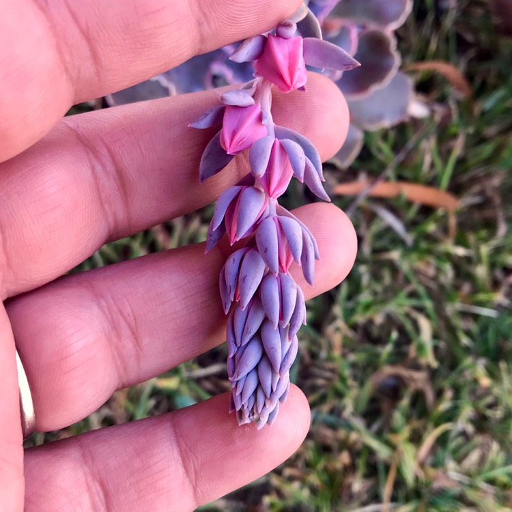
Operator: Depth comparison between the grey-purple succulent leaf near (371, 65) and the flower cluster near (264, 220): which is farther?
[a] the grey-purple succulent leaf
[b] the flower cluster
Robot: a
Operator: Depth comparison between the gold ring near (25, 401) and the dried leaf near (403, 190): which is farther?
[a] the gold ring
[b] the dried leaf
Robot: b
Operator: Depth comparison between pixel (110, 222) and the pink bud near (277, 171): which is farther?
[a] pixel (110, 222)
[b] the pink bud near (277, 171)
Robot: a
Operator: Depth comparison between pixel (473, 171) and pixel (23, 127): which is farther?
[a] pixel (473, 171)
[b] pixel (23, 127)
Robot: a
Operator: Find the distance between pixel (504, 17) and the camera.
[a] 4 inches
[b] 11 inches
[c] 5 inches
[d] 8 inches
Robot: b
